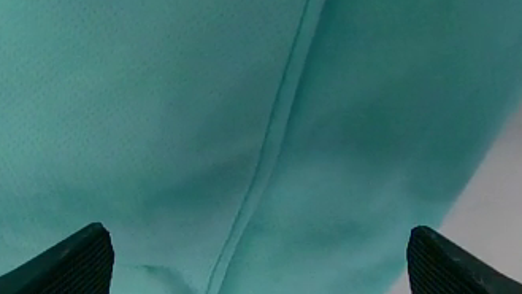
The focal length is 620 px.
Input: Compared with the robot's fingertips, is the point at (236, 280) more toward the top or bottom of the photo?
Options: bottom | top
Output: bottom
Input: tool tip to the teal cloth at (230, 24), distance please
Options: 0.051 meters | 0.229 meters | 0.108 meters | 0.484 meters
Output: 0.051 meters
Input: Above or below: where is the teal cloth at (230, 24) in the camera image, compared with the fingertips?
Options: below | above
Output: above
